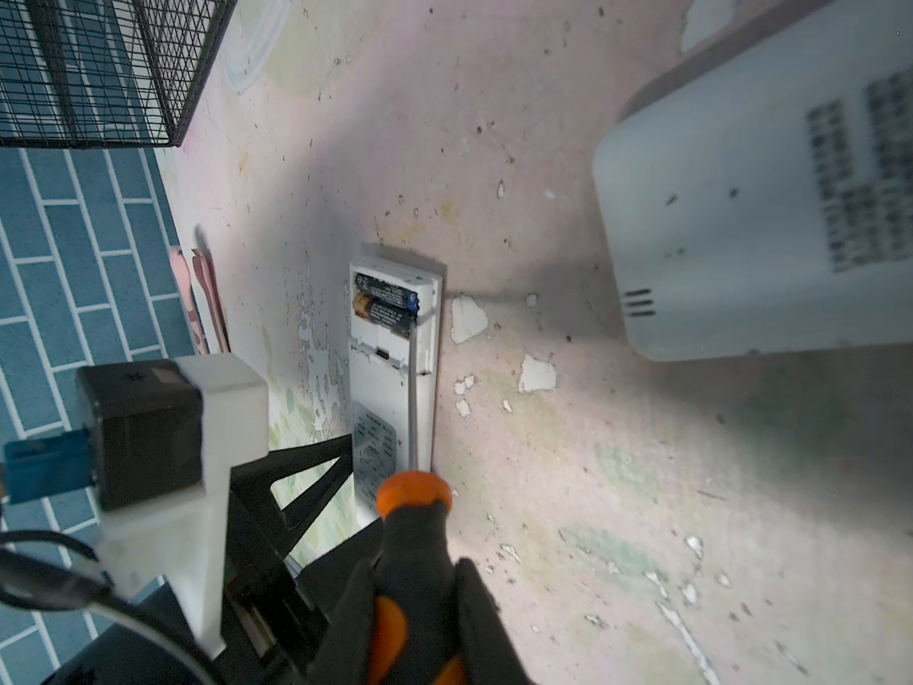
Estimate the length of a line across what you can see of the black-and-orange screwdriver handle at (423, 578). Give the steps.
Real size ~ 1.6 cm
Edge pixels: (372, 578), (455, 578)
Apparent size = 455 - 372 = 83 px
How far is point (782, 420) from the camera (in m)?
0.089
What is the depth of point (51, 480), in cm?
10.1
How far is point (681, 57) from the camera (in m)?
0.087
